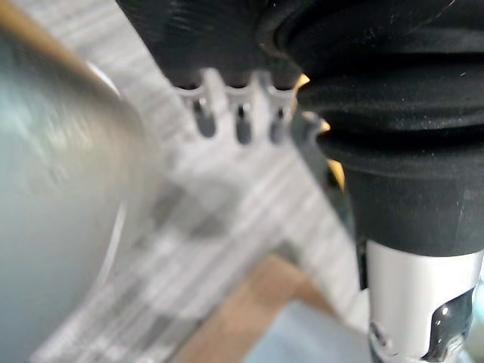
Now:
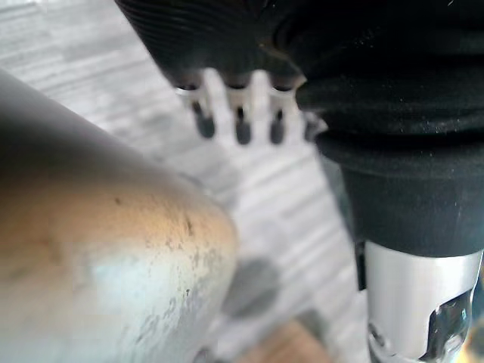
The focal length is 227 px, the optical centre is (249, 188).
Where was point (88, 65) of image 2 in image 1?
out of view
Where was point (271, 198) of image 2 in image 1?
[223, 138]
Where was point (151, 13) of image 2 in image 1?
on the gripper
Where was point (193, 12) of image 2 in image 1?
on the gripper
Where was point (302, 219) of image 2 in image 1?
[261, 155]
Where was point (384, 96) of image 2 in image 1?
on the gripper
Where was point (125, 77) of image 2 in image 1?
out of view
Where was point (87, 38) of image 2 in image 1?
out of view
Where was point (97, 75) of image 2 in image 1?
out of view
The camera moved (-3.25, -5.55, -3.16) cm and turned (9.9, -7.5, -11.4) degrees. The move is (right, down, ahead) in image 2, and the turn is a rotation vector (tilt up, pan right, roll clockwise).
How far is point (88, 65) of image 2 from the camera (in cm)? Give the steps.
Same point in image 1: out of view, so can't triangulate
Depth by eye ≈ 47.9 cm
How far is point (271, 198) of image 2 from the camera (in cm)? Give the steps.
Same point in image 1: (223, 138)
Lens distortion: small
Corrected for the turn = (223, 138) rotated by (-9.9, 7.5, 11.4) degrees = (259, 177)
Parallax in y = 177 - 198 = -21 px
Pixels from centre = 177 - 188 = -11 px
Depth = (focal length × move down - pixels from centre × move ahead) / parallax = (227 × (-5.55) - (-11) × (-3.16)) / (-21) = (-1259.85 - 34.76) / (-21) = -1294.61 / (-21) = 61.6 cm
